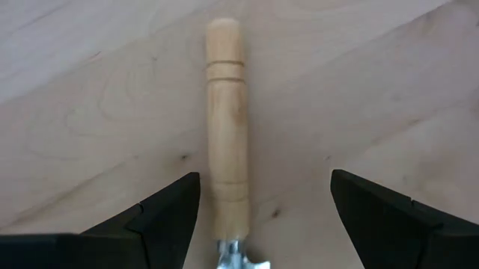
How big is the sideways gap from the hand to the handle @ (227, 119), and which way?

0.6in left, roughly.

